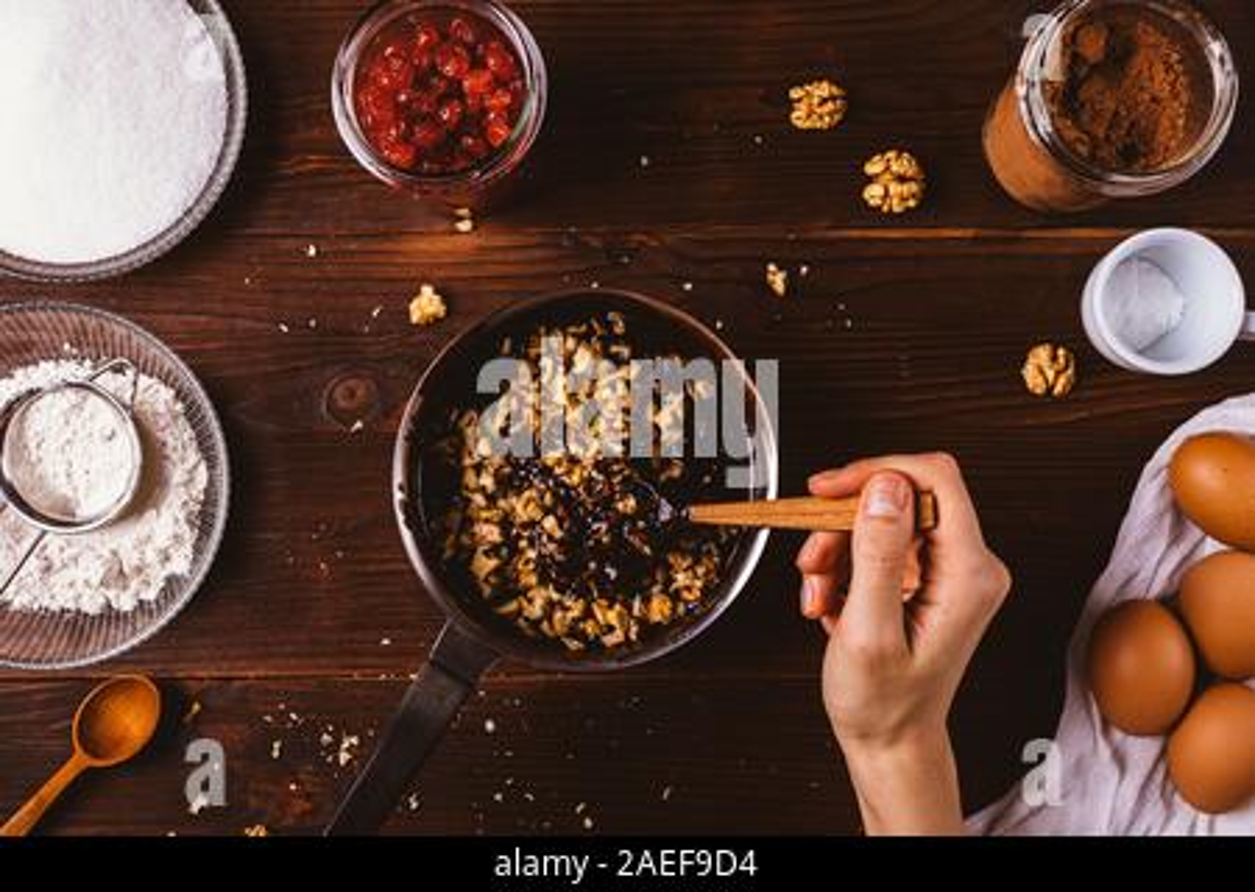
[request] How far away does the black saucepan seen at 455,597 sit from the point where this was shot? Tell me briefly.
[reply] Estimated at 33.5 inches.
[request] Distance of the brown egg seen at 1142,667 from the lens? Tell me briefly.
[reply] Estimated at 33.8 inches.
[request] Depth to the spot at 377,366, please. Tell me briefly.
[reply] Close to 35.5 inches.
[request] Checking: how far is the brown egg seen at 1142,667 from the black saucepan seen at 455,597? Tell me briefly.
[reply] About 11.4 inches apart.
